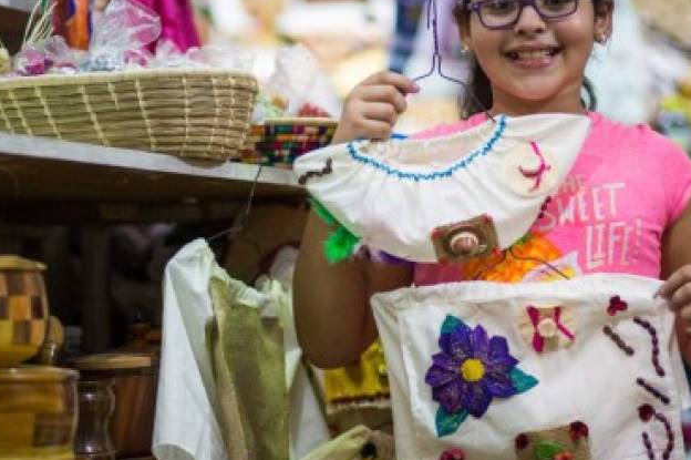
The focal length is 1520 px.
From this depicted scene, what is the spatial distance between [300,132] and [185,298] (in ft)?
1.36

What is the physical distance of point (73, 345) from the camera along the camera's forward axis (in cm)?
296

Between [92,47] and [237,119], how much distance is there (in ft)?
1.10

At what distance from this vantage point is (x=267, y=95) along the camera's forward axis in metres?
3.10

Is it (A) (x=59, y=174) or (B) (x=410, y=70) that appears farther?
(B) (x=410, y=70)

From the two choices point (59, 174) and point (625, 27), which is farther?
point (625, 27)

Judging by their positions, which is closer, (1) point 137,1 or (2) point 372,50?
(1) point 137,1

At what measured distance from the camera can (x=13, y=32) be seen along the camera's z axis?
10.4 feet

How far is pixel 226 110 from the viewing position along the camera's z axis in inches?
101

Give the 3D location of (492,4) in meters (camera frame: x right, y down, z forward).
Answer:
(0.24, -0.36, 2.46)

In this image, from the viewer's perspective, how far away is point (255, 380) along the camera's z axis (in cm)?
274

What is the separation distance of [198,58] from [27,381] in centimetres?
97

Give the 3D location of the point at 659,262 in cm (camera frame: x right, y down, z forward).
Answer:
(50, 5, 242)

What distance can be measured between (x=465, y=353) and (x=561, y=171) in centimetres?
32

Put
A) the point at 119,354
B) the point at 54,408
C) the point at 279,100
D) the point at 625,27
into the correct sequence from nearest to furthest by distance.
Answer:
the point at 54,408 < the point at 119,354 < the point at 279,100 < the point at 625,27

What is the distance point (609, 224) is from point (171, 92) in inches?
29.1

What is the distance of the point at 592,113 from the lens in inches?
101

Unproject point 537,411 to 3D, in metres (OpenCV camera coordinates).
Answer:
(0.29, 0.27, 2.29)

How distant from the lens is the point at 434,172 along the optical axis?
2.36 metres

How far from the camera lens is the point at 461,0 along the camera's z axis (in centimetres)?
259

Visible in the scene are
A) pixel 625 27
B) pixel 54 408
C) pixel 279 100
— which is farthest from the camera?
pixel 625 27

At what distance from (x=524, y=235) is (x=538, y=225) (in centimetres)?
3

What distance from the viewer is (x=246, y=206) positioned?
301 centimetres
